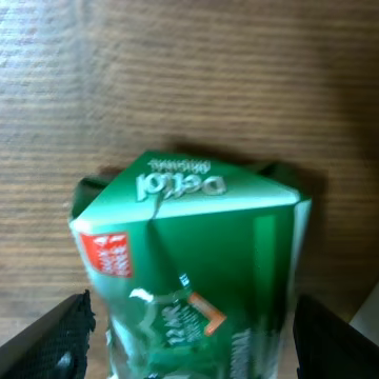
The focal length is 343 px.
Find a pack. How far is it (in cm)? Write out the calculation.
Pixel: (194, 253)
Opposite edges: (84, 265), (295, 265)
Apparent size = 295 - 84 = 211 px
Actual size: about 5.3 cm
Distance = focal length * actual size / apparent size = 343 * 5.3 / 211 = 8.6 cm
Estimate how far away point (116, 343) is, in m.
0.094
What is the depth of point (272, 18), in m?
0.082
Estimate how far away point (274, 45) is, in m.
0.085
